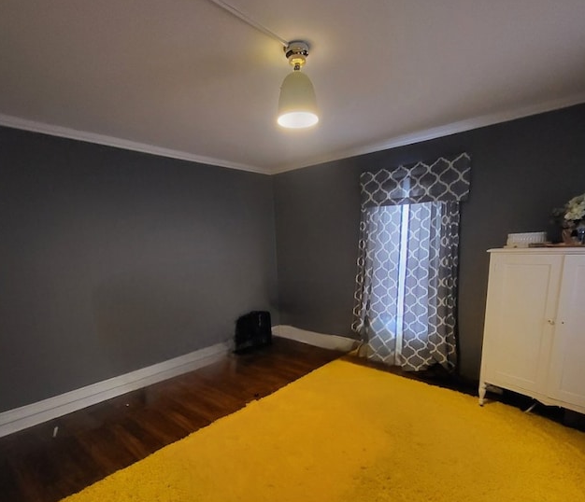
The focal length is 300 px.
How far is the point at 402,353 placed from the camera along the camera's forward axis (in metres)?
2.85

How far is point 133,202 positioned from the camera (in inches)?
107

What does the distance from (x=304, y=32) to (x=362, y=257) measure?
220 cm

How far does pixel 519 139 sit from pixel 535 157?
18 centimetres

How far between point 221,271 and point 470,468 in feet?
8.82

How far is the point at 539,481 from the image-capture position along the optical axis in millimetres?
1512

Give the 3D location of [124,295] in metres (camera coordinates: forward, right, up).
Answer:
(2.66, -1.49, -0.39)

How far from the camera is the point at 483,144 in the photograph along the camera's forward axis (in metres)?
2.39

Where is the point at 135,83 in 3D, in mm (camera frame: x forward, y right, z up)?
(1705, -891, 950)

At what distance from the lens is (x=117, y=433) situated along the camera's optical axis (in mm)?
2037

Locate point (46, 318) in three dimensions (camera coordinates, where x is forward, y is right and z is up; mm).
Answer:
(2263, -1854, -511)

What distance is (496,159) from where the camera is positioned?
2338 millimetres

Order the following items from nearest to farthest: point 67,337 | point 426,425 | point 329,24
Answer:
point 329,24
point 426,425
point 67,337

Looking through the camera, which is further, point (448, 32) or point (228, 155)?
point (228, 155)

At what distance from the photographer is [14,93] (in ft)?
5.86

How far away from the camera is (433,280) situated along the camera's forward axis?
2.64 metres

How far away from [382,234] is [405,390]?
1395 mm

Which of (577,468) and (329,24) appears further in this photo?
(577,468)

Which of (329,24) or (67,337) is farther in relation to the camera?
(67,337)

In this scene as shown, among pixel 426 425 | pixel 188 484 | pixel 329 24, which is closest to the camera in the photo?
pixel 329 24

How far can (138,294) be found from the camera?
2.75 m

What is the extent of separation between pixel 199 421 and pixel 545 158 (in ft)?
10.2

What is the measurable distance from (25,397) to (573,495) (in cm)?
335
